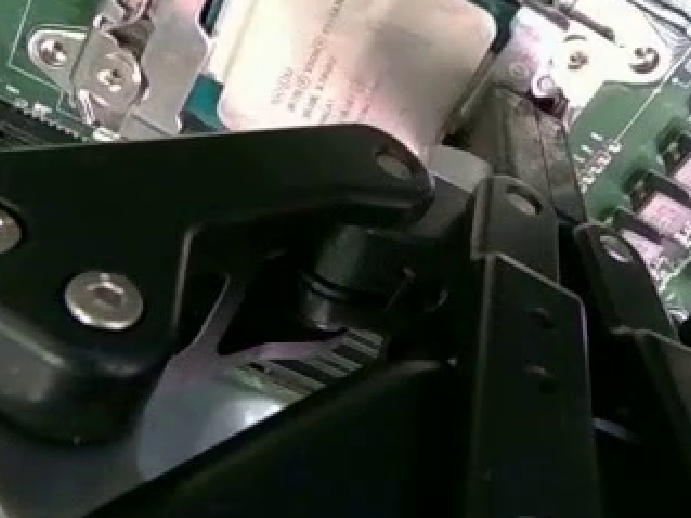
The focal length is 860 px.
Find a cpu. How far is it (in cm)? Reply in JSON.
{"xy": [356, 42], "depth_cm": 14.9}
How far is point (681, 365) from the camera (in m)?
0.100
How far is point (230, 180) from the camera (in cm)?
9.6
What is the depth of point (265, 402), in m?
0.214
